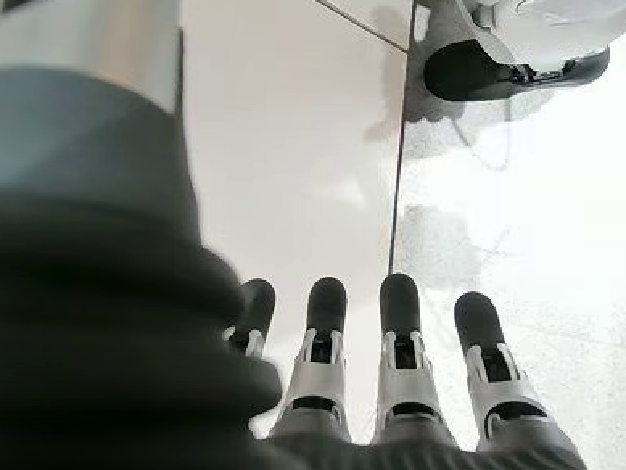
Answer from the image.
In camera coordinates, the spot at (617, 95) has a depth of 53.9 cm.
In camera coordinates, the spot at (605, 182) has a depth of 55.8 cm.
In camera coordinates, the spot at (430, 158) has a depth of 61.2 cm.
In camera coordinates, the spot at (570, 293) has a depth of 59.1 cm.
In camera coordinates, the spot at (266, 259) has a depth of 33.9 cm.
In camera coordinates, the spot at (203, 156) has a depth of 25.7 cm.
